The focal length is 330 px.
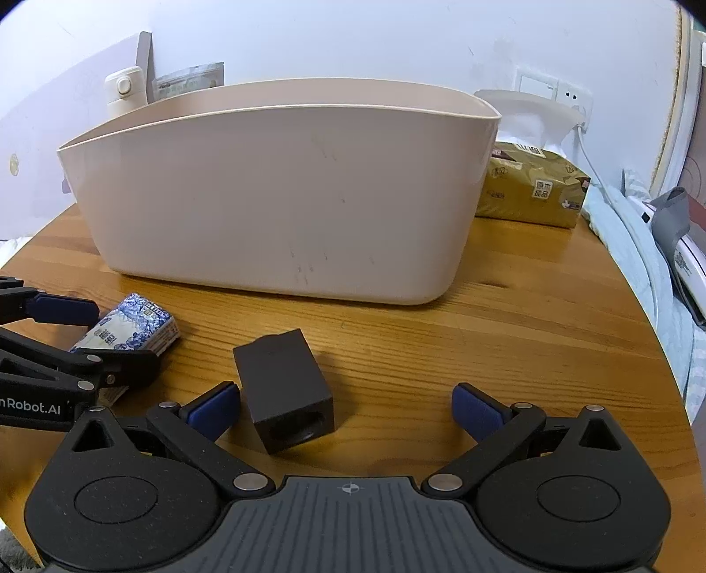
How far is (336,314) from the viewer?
0.199m

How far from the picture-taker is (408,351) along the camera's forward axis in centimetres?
17.9

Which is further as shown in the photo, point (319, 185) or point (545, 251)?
point (545, 251)

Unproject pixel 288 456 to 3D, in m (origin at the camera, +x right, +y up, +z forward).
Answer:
(-0.027, -0.065, 0.134)

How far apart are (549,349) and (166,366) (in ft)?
0.755

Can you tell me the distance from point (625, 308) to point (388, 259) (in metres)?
0.223

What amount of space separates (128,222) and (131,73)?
1.164ft

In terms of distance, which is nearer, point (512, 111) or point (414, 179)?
point (414, 179)

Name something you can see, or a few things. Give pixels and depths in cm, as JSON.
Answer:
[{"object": "yellow-brown tissue package", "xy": [534, 185], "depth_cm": 26.5}, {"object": "pack", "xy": [128, 329], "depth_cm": 15.6}, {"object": "black charger block", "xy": [284, 389], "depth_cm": 12.4}]

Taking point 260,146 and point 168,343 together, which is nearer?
point 260,146

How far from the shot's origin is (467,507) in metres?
0.050

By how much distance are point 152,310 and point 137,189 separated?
2.77 inches

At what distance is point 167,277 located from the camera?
0.205m

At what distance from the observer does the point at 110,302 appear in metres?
0.204

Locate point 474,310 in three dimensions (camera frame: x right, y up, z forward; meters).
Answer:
(0.080, 0.000, 0.203)

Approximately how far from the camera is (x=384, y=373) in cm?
16.8

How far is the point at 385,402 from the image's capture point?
0.156 meters

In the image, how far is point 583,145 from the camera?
492mm
